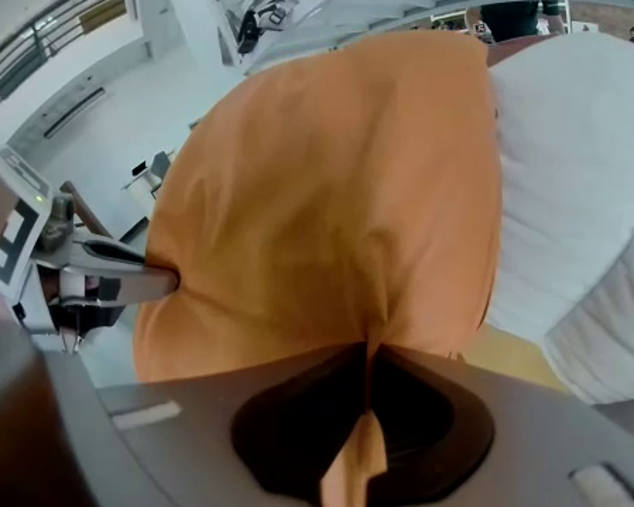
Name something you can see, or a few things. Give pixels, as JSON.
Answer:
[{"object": "cushion", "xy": [621, 211]}, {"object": "pillow", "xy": [326, 223]}]

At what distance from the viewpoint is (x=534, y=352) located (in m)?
0.167

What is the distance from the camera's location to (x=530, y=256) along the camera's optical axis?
14.3cm

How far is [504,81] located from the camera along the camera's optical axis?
107 mm

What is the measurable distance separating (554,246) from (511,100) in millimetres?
141

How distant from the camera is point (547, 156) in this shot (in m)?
0.099

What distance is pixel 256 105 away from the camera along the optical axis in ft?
0.590

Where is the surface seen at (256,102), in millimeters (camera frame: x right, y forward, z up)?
(-64, 180, 141)

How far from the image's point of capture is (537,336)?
0.165 meters

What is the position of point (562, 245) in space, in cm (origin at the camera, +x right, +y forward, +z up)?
(21.4, 11.1, 0.4)

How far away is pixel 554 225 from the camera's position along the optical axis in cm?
11.3

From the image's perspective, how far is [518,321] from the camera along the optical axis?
17.8cm

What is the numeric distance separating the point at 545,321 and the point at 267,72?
0.411 metres

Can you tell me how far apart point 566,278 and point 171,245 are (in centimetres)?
41.1
